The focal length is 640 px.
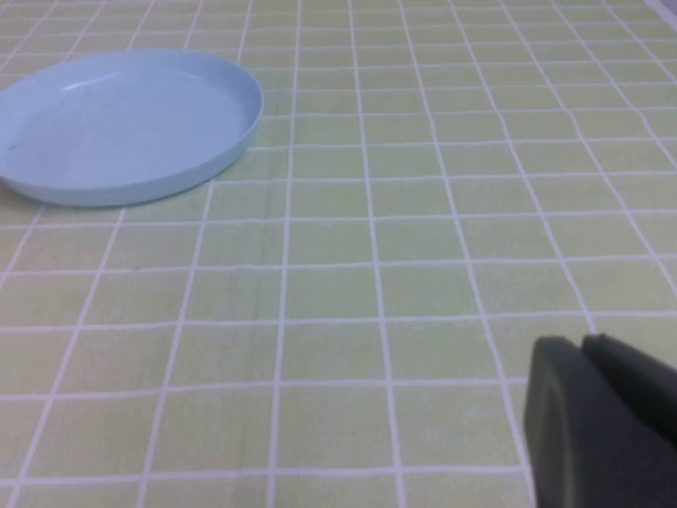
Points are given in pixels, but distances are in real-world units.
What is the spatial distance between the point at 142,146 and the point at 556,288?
11.02 inches

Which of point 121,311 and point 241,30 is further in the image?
point 241,30

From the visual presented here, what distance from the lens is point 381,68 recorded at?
52.2 centimetres

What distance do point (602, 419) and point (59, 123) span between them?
45.7 centimetres

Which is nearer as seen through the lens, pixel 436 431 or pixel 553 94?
pixel 436 431

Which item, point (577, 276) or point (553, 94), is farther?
point (553, 94)

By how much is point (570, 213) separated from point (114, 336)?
0.256 meters

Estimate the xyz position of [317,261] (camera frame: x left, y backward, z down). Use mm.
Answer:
(10, -343, -3)

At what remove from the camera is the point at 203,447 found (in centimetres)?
25.9

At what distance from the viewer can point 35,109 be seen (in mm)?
467

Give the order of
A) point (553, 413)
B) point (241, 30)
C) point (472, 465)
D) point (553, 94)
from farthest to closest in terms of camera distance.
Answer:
point (241, 30) → point (553, 94) → point (472, 465) → point (553, 413)

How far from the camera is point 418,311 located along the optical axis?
31.3 centimetres

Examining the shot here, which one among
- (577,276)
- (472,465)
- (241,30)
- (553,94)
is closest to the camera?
(472,465)

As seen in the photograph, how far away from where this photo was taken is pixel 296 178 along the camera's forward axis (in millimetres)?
404

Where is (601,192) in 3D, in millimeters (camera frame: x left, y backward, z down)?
(-158, -385, -45)

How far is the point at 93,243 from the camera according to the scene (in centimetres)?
35.8

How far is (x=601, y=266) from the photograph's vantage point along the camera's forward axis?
335mm

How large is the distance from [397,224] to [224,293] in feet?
0.349

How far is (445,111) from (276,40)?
0.190 m

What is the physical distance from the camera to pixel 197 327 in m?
0.309

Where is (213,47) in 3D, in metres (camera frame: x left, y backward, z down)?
(0.107, -0.563, -0.192)

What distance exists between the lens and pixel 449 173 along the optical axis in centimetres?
40.4

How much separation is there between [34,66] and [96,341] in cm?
34.3
